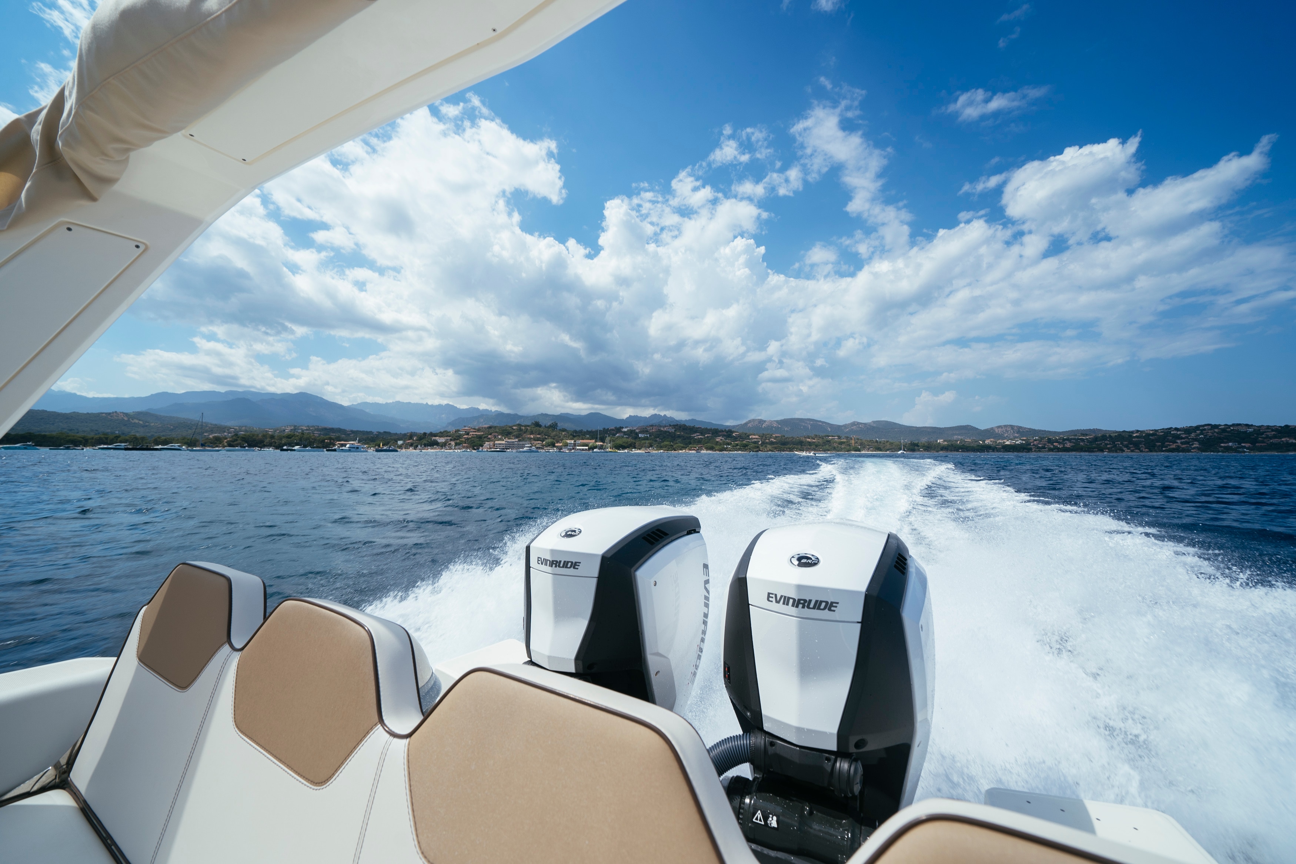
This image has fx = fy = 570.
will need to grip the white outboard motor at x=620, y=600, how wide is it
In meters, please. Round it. Roughly 0.67 m
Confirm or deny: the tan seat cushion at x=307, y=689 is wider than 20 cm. Yes
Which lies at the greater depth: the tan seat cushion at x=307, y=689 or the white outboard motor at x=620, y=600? The white outboard motor
